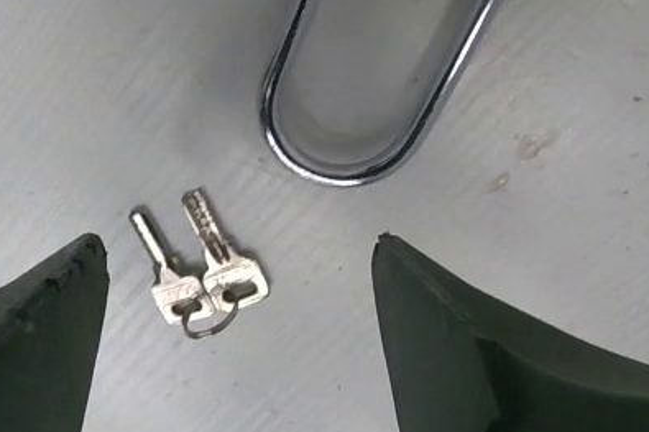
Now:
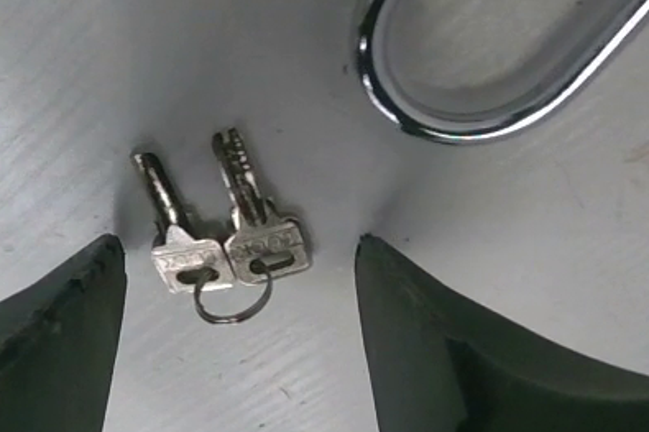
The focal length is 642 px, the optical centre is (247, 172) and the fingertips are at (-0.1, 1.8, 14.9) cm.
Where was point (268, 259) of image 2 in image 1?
[236, 290]
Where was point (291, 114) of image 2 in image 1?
[234, 177]
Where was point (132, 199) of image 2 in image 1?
[133, 250]
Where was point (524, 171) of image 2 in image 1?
[413, 206]
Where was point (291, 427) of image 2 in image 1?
out of view
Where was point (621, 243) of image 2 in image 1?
[510, 259]
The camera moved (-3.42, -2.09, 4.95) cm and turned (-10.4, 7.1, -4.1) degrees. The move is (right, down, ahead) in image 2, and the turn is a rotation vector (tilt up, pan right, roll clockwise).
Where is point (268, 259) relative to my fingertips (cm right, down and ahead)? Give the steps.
Same point in image 1: (236, 290)
Lens distortion: small
With the camera's turn undone = (236, 290) rotated by (10.4, -7.1, 4.1) degrees = (152, 169)
Disparity in x = 152 - 268 = -116 px
Pixels from centre = 152 - 247 = -95 px
Depth = (focal length * move right - pixels from centre * move ahead) / disparity = (642 * (-3.42) - (-95) * 4.95) / (-116) = (-2195.64 - (-470.25)) / (-116) = -1725.39 / (-116) = 14.9 cm
Right of the camera = (x - centre x) * depth / focal length = (268 - 247) * 14.9 / 642 = 0.5 cm
Down from the camera = (y - centre y) * depth / focal length = (259 - 172) * 14.9 / 642 = 2.0 cm
From the fingertips = (right, down, depth) - fingertips = (0.5, 2.0, 14.9) - (-0.1, 1.8, 14.9) = (0.6, 0.2, 0.0) cm
Between the fingers? yes
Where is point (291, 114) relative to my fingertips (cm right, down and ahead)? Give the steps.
Same point in image 1: (234, 177)
Lens distortion: small
With the camera's turn undone = (234, 177) rotated by (10.4, -7.1, 4.1) degrees = (157, 55)
Disparity in x = 157 - 291 = -134 px
Pixels from centre = 157 - 247 = -90 px
Depth = (focal length * move right - pixels from centre * move ahead) / disparity = (642 * (-3.42) - (-90) * 4.95) / (-134) = (-2195.64 - (-445.5)) / (-134) = -1750.14 / (-134) = 13.1 cm
Right of the camera = (x - centre x) * depth / focal length = (291 - 247) * 13.1 / 642 = 0.9 cm
Down from the camera = (y - centre y) * depth / focal length = (114 - 172) * 13.1 / 642 = -1.2 cm
From the fingertips = (right, down, depth) - fingertips = (0.9, -1.2, 13.1) - (-0.1, 1.8, 14.9) = (1.0, -3.0, -1.8) cm
Between the fingers? no
